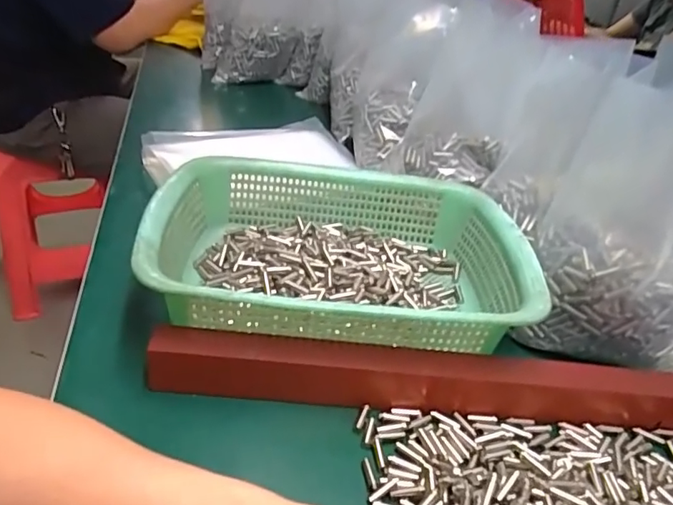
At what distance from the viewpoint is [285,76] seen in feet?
3.169

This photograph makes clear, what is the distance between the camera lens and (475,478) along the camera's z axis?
1.063ft

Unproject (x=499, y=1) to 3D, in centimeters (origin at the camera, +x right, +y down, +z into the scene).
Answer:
(23.1, -35.7, 76.6)

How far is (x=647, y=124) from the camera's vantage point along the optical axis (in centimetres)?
41.8

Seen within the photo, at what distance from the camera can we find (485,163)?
1.903ft

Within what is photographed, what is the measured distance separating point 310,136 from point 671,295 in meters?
0.466

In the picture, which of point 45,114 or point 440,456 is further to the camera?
point 45,114

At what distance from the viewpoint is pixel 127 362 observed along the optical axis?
0.371 m

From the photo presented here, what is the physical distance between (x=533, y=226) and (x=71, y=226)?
5.017 ft

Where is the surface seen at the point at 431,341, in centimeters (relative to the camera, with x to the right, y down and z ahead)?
(6.7, 6.2, 37.8)

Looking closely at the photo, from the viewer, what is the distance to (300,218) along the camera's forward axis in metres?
0.536

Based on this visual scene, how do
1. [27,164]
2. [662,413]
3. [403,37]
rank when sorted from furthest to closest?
[27,164] > [403,37] > [662,413]

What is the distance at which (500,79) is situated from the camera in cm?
56.0

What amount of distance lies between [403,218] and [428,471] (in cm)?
27.0

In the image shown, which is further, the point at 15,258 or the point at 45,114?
the point at 15,258

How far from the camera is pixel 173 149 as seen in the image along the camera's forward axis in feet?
2.018

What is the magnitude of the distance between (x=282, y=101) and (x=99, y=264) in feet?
1.880

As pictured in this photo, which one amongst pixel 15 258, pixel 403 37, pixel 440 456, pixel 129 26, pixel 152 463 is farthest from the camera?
pixel 15 258

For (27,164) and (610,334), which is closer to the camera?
(610,334)

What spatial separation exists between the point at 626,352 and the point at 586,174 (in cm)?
14.9

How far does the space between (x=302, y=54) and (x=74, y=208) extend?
1.077 m

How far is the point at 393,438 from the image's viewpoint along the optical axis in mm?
355

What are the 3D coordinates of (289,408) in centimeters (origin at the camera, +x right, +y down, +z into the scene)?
(-3.3, 10.8, 36.9)
